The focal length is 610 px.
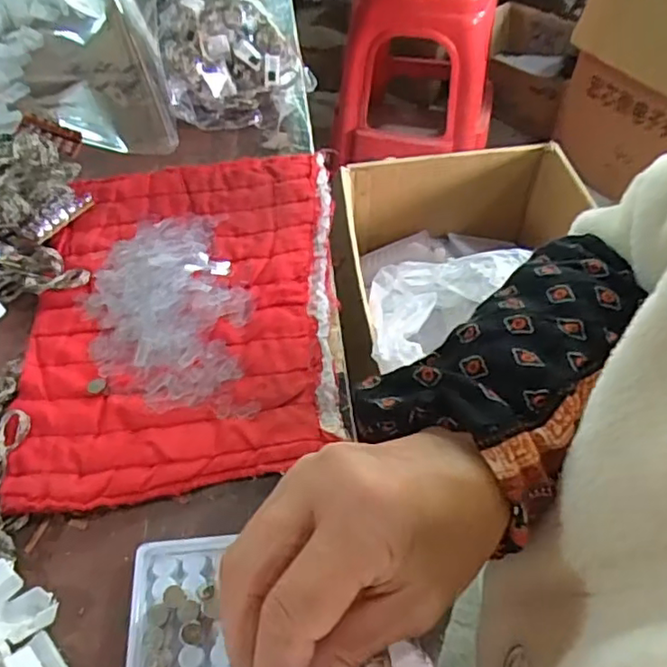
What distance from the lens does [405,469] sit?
8.39 inches

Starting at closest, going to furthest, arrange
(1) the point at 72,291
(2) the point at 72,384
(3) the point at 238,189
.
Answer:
1. (2) the point at 72,384
2. (1) the point at 72,291
3. (3) the point at 238,189

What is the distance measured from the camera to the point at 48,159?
49.5 centimetres

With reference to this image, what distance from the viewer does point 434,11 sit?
1264mm

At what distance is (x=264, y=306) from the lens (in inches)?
17.41

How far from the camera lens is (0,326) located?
0.445 meters

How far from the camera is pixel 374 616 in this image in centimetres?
20.7

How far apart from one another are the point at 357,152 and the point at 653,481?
53.94 inches

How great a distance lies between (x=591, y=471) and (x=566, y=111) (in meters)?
1.470

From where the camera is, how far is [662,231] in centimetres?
29.9

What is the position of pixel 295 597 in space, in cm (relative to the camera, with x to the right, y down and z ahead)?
(-1.2, 8.1, 18.5)

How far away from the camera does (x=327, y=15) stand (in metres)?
1.958

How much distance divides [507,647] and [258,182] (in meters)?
0.399

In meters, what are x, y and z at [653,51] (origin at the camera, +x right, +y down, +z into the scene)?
(0.663, -0.585, 1.314)

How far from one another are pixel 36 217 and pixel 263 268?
186 millimetres

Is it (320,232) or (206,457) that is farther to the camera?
(320,232)

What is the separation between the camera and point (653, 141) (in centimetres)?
140.5

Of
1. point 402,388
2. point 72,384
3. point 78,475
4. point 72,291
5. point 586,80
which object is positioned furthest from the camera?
point 586,80

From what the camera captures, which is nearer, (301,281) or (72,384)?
(72,384)

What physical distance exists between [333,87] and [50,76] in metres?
1.336

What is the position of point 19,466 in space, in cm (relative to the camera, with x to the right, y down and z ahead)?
(-19.5, 8.2, 36.9)

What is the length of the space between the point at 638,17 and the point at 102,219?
1.249 meters

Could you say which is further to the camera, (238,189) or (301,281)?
(238,189)
